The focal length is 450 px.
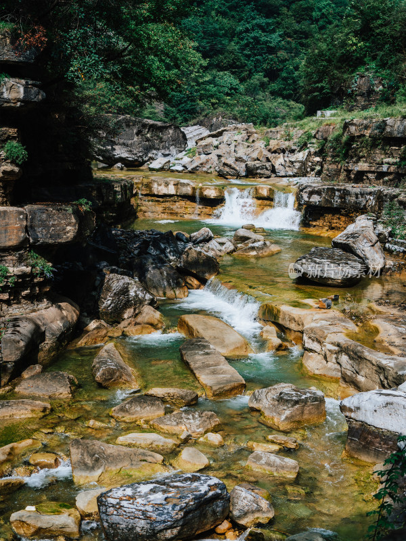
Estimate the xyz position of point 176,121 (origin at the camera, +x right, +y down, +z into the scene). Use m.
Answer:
(-2.03, -11.31, 34.03)

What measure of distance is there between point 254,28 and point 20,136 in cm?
4049

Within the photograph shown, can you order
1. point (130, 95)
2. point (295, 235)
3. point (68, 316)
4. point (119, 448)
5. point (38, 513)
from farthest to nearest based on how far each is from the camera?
point (295, 235) > point (130, 95) > point (68, 316) > point (119, 448) > point (38, 513)

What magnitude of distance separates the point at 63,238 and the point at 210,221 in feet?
34.7

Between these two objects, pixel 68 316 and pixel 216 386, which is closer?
pixel 216 386

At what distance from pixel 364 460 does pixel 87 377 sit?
390 centimetres

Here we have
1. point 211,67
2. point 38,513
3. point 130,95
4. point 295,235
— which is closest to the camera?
point 38,513

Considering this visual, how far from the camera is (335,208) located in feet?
47.8

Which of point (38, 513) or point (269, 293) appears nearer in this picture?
point (38, 513)

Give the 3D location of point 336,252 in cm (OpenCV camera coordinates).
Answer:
(305, -41, 1023)

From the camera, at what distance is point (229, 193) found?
17.6 metres

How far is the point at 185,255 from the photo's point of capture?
10828 millimetres

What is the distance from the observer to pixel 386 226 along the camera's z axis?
11.9 metres

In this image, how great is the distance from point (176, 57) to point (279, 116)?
2673 cm

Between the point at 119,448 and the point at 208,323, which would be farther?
the point at 208,323

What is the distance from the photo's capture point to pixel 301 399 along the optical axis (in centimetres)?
539

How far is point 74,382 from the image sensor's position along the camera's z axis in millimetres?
6348

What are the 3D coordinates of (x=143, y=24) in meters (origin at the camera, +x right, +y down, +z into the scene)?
(-1.22, -5.03, 9.15)

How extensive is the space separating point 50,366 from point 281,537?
179 inches

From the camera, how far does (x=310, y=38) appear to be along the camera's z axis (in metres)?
37.7

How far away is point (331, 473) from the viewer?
14.8ft

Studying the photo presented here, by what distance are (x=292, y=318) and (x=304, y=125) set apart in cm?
1988

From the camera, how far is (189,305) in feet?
31.1
